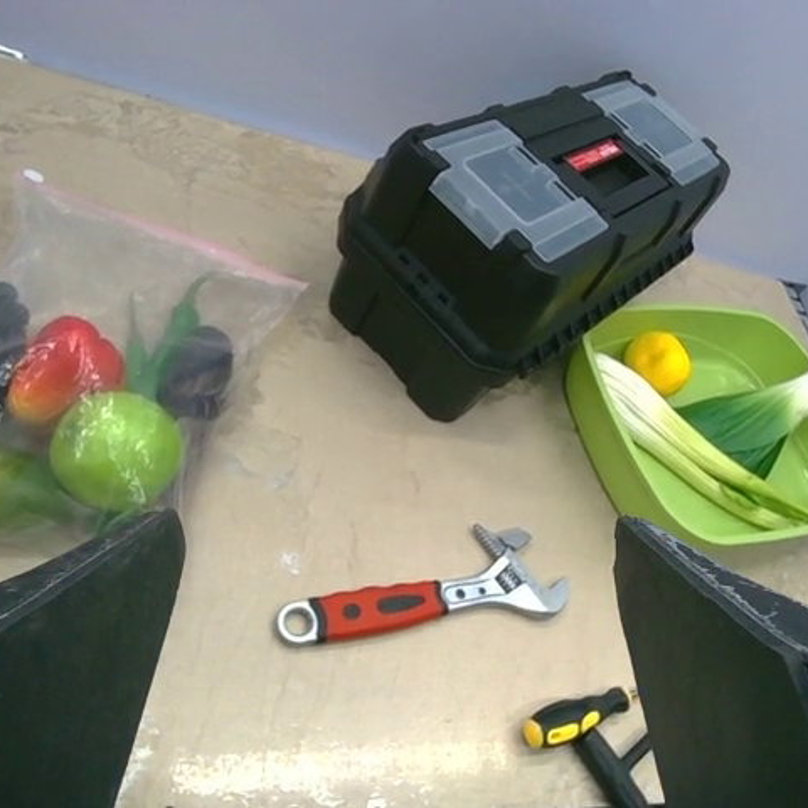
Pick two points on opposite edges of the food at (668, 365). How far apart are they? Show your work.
Actual size ≈ 7.1 cm
Opposite edges: (637, 339), (687, 381)
Apparent size = √((687 − 637)² + (381 − 339)²) = 65 px
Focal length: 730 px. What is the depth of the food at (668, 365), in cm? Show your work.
Depth = focal length × actual size / apparent size = 730 × 7.1 / 65 = 79.7 cm
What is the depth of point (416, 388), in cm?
67.9
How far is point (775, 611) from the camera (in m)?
0.095
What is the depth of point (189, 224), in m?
0.709
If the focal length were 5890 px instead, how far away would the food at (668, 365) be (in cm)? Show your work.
Depth = focal length × actual size / apparent size = 5890 × 7.1 / 65 = 643.4 cm
